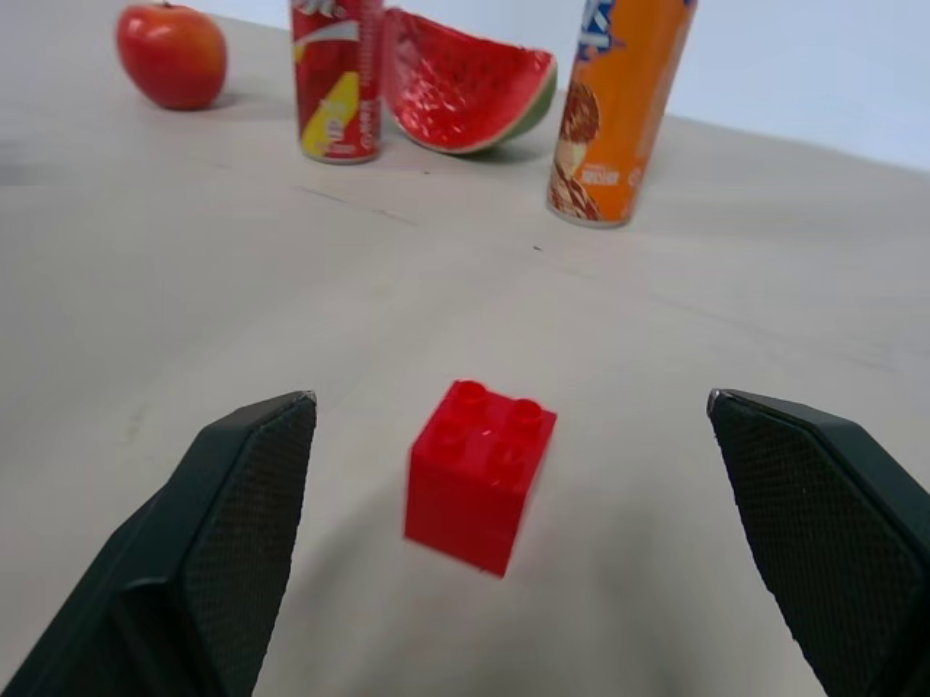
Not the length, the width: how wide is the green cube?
green cube not found
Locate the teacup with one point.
not in view
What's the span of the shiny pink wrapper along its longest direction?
not in this picture
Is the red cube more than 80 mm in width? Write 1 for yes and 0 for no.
0
